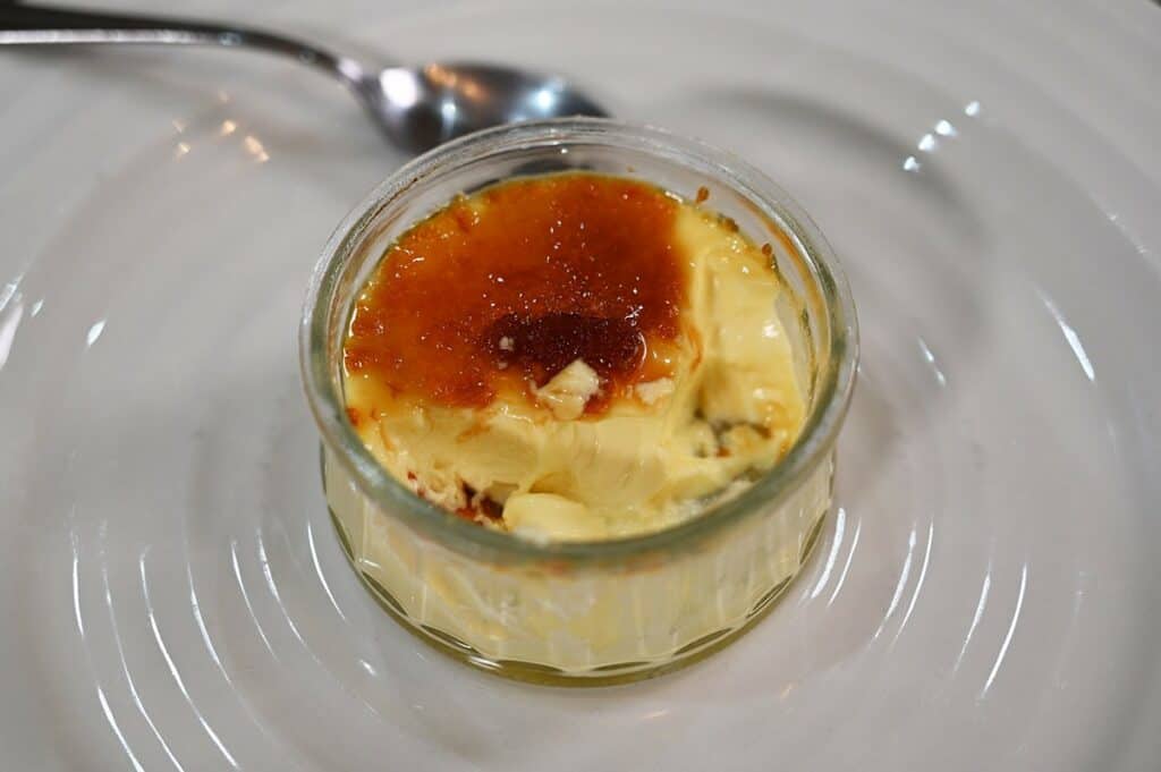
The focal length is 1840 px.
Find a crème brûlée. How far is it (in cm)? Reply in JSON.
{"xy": [574, 356], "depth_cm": 28.7}
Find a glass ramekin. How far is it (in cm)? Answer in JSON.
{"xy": [583, 578], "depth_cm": 25.5}
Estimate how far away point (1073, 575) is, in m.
0.282
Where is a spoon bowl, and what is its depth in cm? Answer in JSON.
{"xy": [465, 100], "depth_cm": 34.7}
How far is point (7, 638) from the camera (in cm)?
27.3
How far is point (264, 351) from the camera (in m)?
0.314
